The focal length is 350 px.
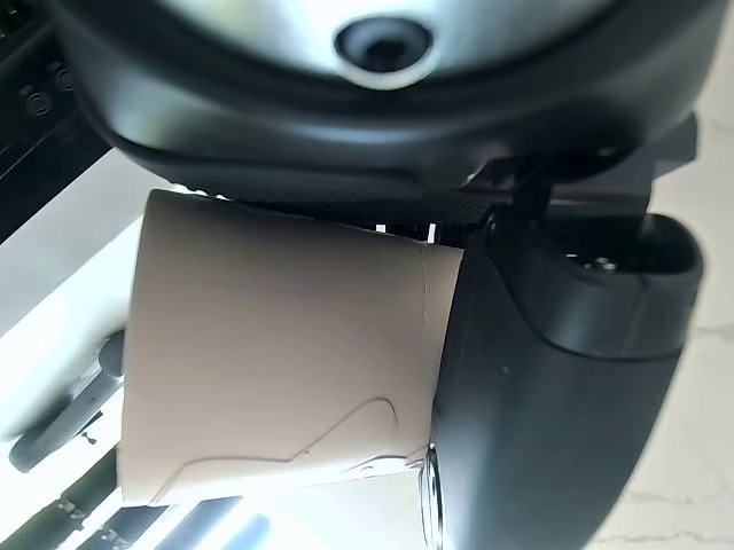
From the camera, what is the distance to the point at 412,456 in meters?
0.087

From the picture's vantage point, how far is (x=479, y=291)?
6.8cm

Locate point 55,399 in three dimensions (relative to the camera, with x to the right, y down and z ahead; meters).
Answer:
(-0.339, 0.113, 0.357)

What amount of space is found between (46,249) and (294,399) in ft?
0.762

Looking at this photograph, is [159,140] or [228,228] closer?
[159,140]

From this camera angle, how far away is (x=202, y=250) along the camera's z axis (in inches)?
3.04

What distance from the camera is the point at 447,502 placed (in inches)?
3.09

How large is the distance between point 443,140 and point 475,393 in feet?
0.158

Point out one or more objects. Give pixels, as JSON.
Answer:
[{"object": "mug", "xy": [275, 367]}]

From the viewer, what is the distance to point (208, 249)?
0.255 feet

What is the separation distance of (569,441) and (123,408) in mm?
85

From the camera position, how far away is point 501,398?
6.5cm

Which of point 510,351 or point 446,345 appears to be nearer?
point 510,351

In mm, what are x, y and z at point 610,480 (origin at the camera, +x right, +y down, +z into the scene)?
(41, 35, 63)

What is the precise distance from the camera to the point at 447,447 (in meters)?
0.079

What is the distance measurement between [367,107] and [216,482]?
0.083 metres

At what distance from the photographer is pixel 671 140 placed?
2.13 inches
